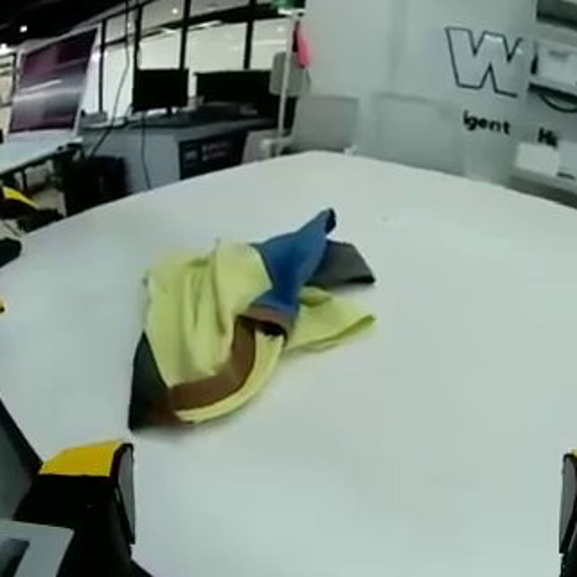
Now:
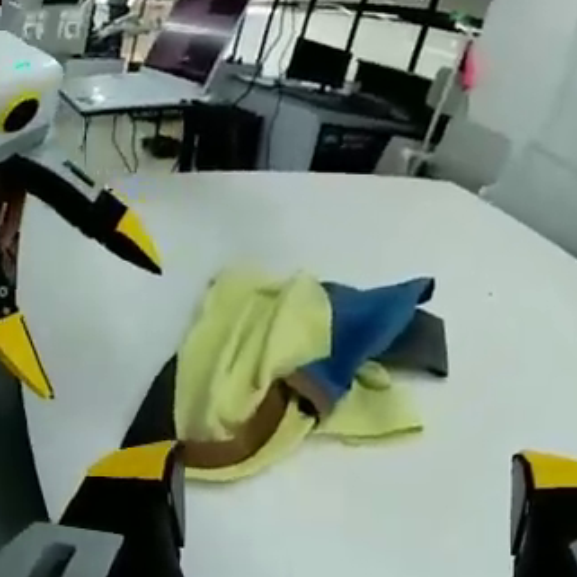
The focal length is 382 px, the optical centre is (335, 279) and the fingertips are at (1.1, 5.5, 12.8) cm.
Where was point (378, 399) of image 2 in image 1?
[326, 309]
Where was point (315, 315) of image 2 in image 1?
[247, 262]
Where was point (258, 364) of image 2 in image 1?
[217, 313]
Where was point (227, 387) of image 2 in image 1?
[199, 338]
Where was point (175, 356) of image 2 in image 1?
[143, 335]
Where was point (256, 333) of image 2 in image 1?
[204, 293]
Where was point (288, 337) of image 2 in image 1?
[232, 285]
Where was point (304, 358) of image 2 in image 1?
[253, 295]
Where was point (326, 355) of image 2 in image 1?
[269, 287]
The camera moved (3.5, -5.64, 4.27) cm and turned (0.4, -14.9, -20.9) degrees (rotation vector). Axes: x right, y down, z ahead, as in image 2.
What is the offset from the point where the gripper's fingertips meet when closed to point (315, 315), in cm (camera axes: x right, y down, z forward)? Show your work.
Same point in image 1: (247, 262)
Lens distortion: small
Corrected for the turn = (247, 262) rotated by (-0.4, 14.9, 20.9) degrees = (357, 253)
Shift in y = 253 - 315 = -62 px
Pixels from centre = 253 - 279 = -26 px
Depth = (focal length · move down - pixels from centre · move ahead) / shift = (382 · (-5.64) - (-26) · 4.27) / (-62) = (-2154.48 - (-111.02)) / (-62) = -2043.46 / (-62) = 33.0 cm
Right of the camera = (x - centre x) · depth / focal length = (315 - 335) · 33.0 / 382 = -1.7 cm
Down from the camera = (y - centre y) · depth / focal length = (315 - 279) · 33.0 / 382 = 3.1 cm
Offset = (right, down, depth) - fingertips = (-1.7, 3.1, 33.0) - (1.1, 5.5, 12.8) = (-2.8, -2.4, 20.2) cm
Would the fingertips close on that exact spot? no
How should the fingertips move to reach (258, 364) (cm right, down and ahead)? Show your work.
Same point in image 1: (217, 313)
Lens distortion: small
Corrected for the turn = (217, 313) rotated by (-0.4, 14.9, 20.9) degrees = (313, 289)
Shift in y = 289 - 364 = -75 px
Pixels from centre = 289 - 279 = 10 px
Depth = (focal length · move down - pixels from centre · move ahead) / shift = (382 · (-5.64) - 10 · 4.27) / (-75) = (-2154.48 - 42.7) / (-75) = -2197.18 / (-75) = 29.3 cm
Right of the camera ≈ -6.1 cm
Down from the camera ≈ 6.8 cm
Offset = (right, down, depth) - fingertips = (-6.1, 6.8, 29.3) - (1.1, 5.5, 12.8) = (-7.2, 1.3, 16.5) cm
Would the fingertips close on that exact spot? no
